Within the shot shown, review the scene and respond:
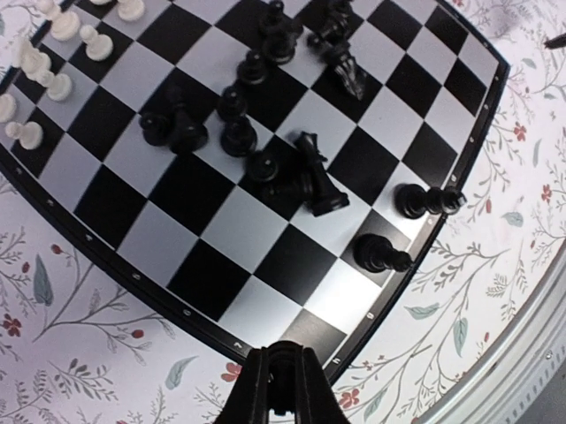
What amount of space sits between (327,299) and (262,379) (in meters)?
0.090

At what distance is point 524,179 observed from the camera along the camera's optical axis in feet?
0.626

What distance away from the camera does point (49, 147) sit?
13.1 centimetres

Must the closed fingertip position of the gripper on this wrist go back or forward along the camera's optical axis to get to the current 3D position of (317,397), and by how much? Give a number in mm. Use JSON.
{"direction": "back", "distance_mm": 34}

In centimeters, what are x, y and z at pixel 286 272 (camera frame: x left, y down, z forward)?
(-0.3, 3.2, 14.8)

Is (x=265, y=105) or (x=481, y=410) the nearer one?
(x=265, y=105)

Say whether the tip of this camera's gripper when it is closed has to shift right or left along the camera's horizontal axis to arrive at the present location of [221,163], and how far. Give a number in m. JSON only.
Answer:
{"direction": "left", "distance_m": 0.029}

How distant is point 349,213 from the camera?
0.152 meters

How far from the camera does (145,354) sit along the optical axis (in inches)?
6.08

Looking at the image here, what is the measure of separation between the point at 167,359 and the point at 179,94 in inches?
5.86

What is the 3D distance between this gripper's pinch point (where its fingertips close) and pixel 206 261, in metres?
0.067

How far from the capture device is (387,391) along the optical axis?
0.573ft

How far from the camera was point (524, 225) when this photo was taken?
19.1 cm

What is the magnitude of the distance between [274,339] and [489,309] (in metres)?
0.169

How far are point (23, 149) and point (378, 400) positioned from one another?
278mm

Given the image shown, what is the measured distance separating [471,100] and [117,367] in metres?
0.287

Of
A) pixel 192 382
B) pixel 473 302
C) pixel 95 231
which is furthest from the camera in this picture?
pixel 473 302

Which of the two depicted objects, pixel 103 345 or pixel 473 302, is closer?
pixel 103 345

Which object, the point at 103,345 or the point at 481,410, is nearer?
the point at 103,345

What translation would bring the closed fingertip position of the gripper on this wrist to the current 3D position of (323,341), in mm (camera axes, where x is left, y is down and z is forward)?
(-23, 20, 57)

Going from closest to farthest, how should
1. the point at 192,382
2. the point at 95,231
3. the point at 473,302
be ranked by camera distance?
the point at 95,231 < the point at 192,382 < the point at 473,302

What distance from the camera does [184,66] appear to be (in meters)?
0.141

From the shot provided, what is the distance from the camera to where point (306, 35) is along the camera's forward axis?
0.491 ft

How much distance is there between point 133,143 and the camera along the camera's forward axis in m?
0.138

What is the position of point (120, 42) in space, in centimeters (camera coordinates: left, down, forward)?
(9.0, -9.3, 13.5)

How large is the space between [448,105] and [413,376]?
7.29 inches

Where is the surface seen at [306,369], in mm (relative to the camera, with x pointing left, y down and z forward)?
(-7, 43, 72)
